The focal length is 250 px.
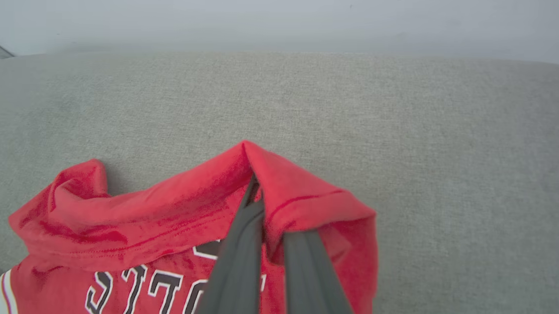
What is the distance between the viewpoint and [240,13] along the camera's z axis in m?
0.427

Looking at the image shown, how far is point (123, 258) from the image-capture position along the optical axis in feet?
0.656

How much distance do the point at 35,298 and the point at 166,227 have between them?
0.518 ft

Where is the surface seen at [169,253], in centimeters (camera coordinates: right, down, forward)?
(-9.3, 8.1, 20.1)

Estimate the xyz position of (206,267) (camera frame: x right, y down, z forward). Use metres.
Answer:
(-0.061, 0.092, 0.198)

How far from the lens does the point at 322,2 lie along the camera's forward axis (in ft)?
1.275

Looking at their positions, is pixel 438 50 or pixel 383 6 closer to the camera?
pixel 383 6

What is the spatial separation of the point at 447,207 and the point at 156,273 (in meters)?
0.252

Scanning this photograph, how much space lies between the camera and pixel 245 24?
1.456 feet

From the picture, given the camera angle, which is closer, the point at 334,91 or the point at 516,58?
the point at 334,91

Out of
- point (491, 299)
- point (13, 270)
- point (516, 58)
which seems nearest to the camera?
point (491, 299)

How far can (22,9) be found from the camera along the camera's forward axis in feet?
1.597

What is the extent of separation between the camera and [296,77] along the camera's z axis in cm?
29.1

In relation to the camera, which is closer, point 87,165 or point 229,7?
point 87,165

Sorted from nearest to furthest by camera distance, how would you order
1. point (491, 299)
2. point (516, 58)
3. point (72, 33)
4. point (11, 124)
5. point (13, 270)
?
point (491, 299) → point (13, 270) → point (11, 124) → point (516, 58) → point (72, 33)

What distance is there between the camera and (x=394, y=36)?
1.384 feet

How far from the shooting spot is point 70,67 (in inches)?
14.24

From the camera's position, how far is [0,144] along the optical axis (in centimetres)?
29.9

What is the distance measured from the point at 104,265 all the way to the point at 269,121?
20.3cm

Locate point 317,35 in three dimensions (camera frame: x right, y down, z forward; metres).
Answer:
(0.068, -0.222, 0.443)

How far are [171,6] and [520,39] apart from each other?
596 millimetres

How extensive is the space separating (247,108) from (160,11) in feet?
1.127

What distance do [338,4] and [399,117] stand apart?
24.7 cm
